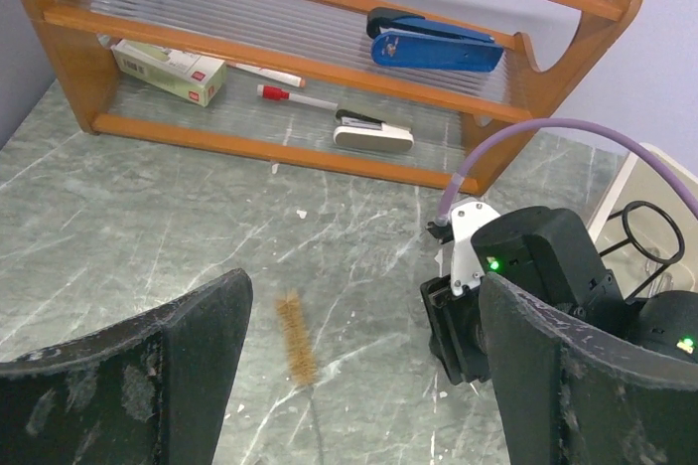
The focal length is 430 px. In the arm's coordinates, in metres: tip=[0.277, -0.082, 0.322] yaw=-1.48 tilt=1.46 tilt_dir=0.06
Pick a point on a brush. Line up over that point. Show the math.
Brush: at (297, 338)
Where the gripper would land: (277, 416)
Error right in the image ≈ 0.009 m
Error up in the image ≈ 0.073 m
Image right, in the arm's axes = (cos(yaw), sin(yaw)) = (cos(-1.48), sin(-1.48)) = (0.091, -0.996)
Image up, in the arm's axes = (-sin(yaw), cos(yaw)) = (0.996, 0.091)
Move = error right × image right + error up × image up = 0.009 × (0.091, -0.996) + 0.073 × (0.996, 0.091) = (0.074, -0.002) m
Target = tip + move = (0.277, -0.082) + (0.074, -0.002) = (0.351, -0.084) m
Distance to move = √(0.074² + (-0.002)²) = 0.074 m
Lined up to begin with (within 0.02 m)? 0.074 ≥ 0.02, so no
